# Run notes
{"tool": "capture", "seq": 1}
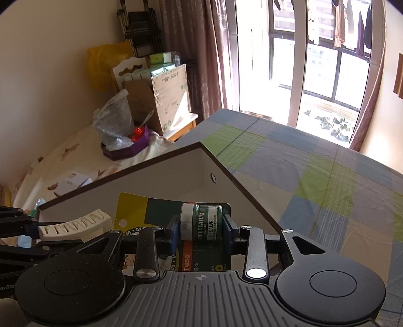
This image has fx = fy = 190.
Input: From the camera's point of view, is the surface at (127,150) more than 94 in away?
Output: no
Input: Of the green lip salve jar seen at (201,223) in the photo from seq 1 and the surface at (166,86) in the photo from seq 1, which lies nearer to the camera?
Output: Of the surface at (166,86) in the photo from seq 1 and the green lip salve jar seen at (201,223) in the photo from seq 1, the one nearer the lens is the green lip salve jar seen at (201,223) in the photo from seq 1.
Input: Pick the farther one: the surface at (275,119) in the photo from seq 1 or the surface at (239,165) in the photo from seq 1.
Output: Depth comparison of the surface at (275,119) in the photo from seq 1 and the surface at (239,165) in the photo from seq 1: the farther is the surface at (275,119) in the photo from seq 1.
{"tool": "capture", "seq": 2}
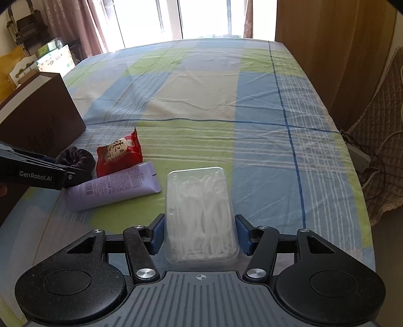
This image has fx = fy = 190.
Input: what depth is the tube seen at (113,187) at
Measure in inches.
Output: The tube seen at (113,187) sits 7.3 in from the camera.
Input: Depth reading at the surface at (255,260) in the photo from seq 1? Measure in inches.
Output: The surface at (255,260) in the photo from seq 1 has a depth from the camera of 2.6 in.
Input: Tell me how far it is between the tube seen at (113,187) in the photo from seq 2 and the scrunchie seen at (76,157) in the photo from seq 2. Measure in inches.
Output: The 3D distance between the tube seen at (113,187) in the photo from seq 2 and the scrunchie seen at (76,157) in the photo from seq 2 comes to 2.9 in.
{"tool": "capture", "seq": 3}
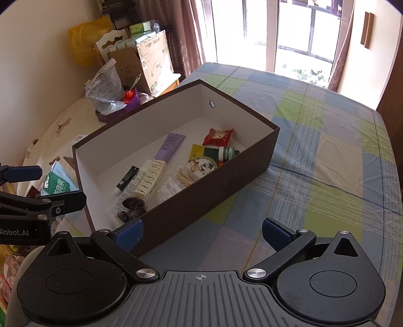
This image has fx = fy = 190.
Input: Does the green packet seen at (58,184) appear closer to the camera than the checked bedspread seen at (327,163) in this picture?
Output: no
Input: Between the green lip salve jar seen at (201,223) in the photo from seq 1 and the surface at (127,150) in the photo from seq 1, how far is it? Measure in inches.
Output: The Euclidean distance from the surface at (127,150) in the photo from seq 1 to the green lip salve jar seen at (201,223) in the photo from seq 1 measures 37.8 in.
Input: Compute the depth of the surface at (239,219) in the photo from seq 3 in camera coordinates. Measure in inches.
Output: The camera is separated from the surface at (239,219) in the photo from seq 3 by 13.4 in.
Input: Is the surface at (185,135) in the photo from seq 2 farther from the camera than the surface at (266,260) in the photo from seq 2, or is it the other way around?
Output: For the surface at (185,135) in the photo from seq 2 versus the surface at (266,260) in the photo from seq 2, the deeper object is the surface at (185,135) in the photo from seq 2.
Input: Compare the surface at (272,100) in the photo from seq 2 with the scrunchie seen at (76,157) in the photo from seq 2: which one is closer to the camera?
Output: Comparing the surface at (272,100) in the photo from seq 2 and the scrunchie seen at (76,157) in the photo from seq 2, the smaller distance from the camera belongs to the scrunchie seen at (76,157) in the photo from seq 2.
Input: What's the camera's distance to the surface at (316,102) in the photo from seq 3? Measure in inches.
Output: The surface at (316,102) in the photo from seq 3 is at a depth of 20.6 in.
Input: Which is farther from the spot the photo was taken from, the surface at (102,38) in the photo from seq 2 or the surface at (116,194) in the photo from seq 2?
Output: Between the surface at (102,38) in the photo from seq 2 and the surface at (116,194) in the photo from seq 2, the one lying at greater depth is the surface at (102,38) in the photo from seq 2.
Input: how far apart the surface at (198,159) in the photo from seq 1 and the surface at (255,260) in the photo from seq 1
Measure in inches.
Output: Going straight from the surface at (198,159) in the photo from seq 1 to the surface at (255,260) in the photo from seq 1 covers 12.0 in.
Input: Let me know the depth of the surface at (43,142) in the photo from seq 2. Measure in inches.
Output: From where the picture was taken, the surface at (43,142) in the photo from seq 2 is about 8.8 in away.
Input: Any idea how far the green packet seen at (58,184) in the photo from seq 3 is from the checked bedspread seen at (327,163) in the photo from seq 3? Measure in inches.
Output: The vector from the green packet seen at (58,184) in the photo from seq 3 to the checked bedspread seen at (327,163) in the photo from seq 3 has a length of 32.5 in.
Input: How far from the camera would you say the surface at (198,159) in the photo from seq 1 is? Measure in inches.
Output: The surface at (198,159) in the photo from seq 1 is at a depth of 14.3 in.
